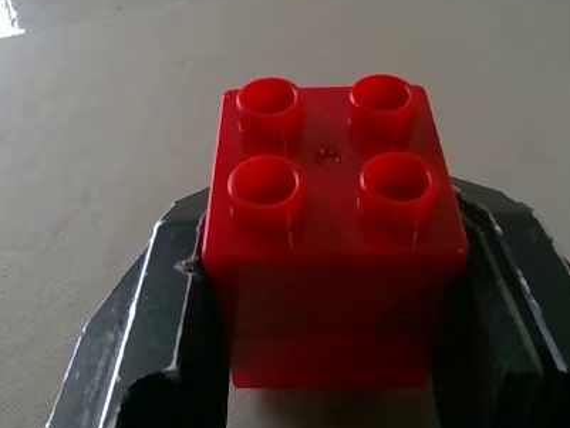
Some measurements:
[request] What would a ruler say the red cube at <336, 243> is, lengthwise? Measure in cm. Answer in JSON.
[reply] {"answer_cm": 4.5}
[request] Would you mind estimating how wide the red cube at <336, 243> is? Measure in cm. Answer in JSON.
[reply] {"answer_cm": 3.0}
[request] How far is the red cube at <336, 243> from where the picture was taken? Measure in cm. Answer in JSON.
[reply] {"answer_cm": 6.5}
